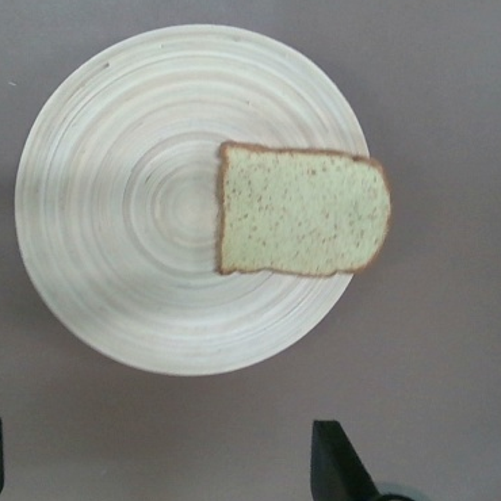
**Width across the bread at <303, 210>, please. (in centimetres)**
About 14.3 centimetres.

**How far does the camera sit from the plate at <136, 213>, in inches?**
18.1 inches.

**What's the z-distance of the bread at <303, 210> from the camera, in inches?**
Maybe 17.4 inches.

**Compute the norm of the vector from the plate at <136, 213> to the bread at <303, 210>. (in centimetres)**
I'd say 14.4 centimetres.

